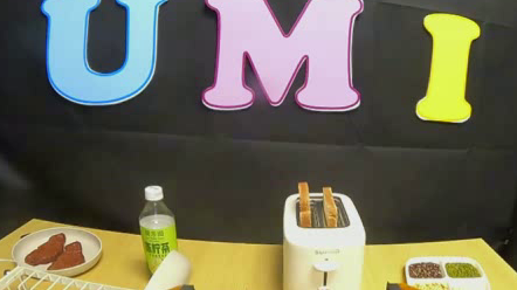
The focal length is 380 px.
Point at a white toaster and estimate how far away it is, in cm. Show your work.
Position in the image: (322, 248)
Edge pixels: (283, 253), (363, 253)
Size in pixels = 363 - 283 = 80 px
Physical size: about 11.4 cm
Depth = focal length * physical size / size in pixels = 380 * 11.4 / 80 = 54.1 cm
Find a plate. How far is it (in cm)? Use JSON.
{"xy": [83, 236], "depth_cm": 71.9}
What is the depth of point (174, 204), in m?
0.86
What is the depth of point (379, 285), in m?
0.65
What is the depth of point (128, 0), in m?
0.75
